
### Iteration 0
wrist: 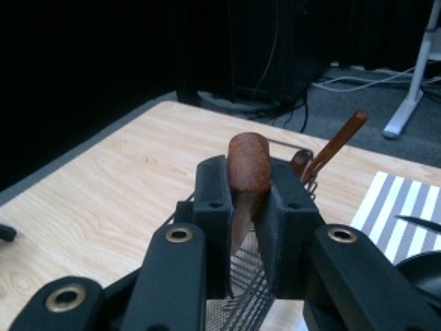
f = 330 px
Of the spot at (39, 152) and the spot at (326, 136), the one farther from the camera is the spot at (326, 136).
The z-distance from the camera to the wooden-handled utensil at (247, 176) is 9.2 centimetres.

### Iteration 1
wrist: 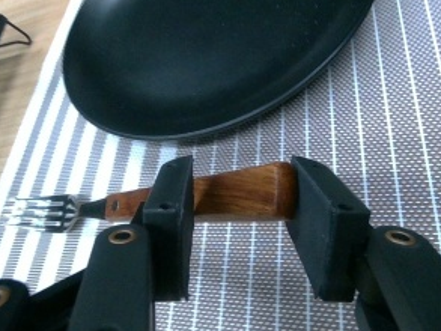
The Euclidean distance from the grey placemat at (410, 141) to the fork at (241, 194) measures 9.9 centimetres.
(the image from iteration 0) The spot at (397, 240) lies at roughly 41.1 centimetres from the camera.

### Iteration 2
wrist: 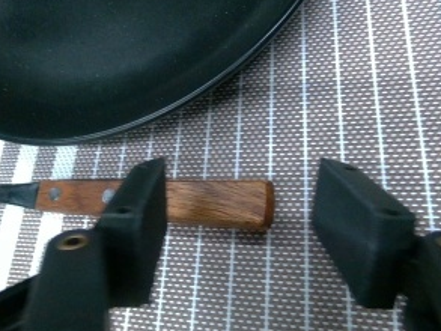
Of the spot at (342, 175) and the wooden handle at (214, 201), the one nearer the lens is the spot at (342, 175).
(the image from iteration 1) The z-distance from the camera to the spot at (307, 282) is 14.2 centimetres.
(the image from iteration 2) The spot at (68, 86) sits 14.9 centimetres from the camera.
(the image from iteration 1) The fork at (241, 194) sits 10.0 centimetres from the camera.
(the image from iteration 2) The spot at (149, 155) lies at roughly 13.8 centimetres from the camera.
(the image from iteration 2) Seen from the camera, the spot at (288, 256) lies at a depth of 11.2 centimetres.
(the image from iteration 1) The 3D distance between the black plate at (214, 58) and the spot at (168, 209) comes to 15.4 centimetres.
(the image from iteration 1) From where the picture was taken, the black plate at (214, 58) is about 20.8 centimetres away.
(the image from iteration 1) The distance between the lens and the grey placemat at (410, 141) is 15.4 centimetres.
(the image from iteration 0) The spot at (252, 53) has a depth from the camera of 185.0 centimetres.
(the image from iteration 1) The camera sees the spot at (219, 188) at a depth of 10.8 centimetres.
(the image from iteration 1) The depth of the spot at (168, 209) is 7.5 centimetres.
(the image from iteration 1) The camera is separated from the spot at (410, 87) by 16.5 centimetres.
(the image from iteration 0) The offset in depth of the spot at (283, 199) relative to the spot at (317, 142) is -51.3 centimetres.
